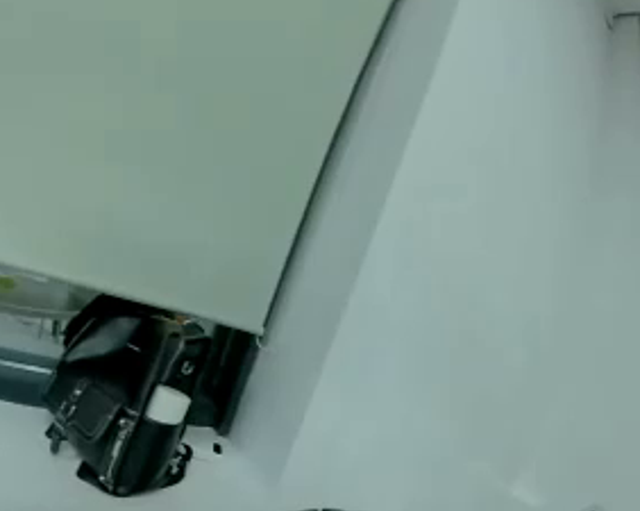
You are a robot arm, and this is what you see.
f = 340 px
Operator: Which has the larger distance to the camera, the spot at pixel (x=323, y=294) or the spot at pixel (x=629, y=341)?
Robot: The spot at pixel (x=629, y=341) sits farther back.
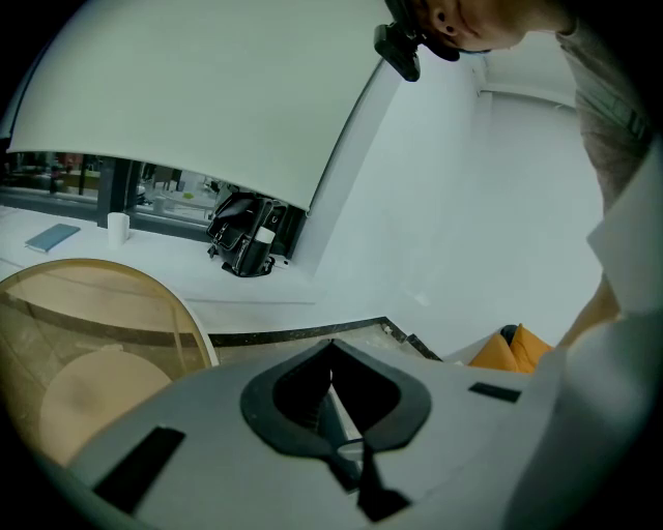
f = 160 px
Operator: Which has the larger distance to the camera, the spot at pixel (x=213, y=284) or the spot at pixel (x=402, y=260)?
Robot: The spot at pixel (x=402, y=260) sits farther back.
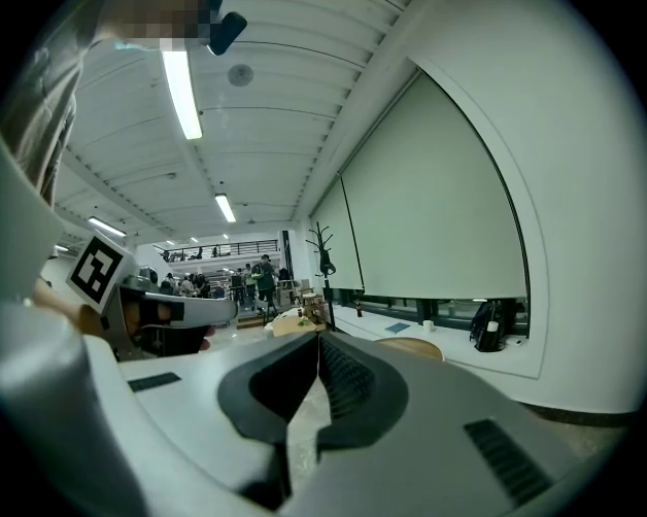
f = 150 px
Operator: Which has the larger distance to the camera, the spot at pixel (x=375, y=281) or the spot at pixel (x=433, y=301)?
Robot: The spot at pixel (x=375, y=281) sits farther back.
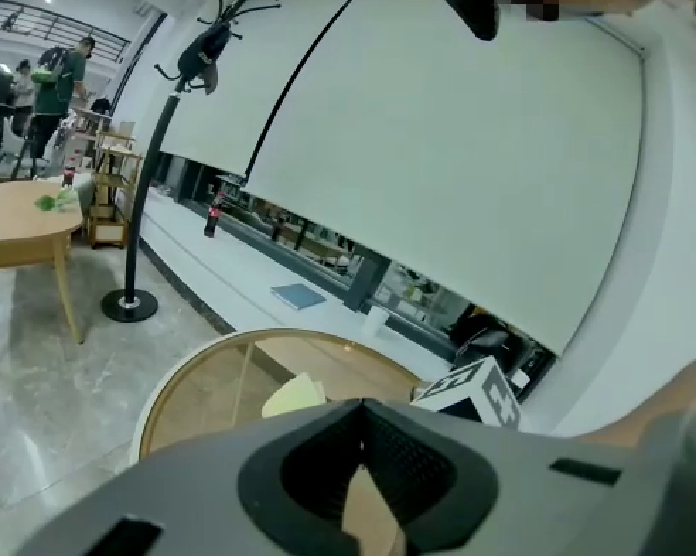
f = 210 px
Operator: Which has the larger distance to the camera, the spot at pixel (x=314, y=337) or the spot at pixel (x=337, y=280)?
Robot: The spot at pixel (x=337, y=280) sits farther back.
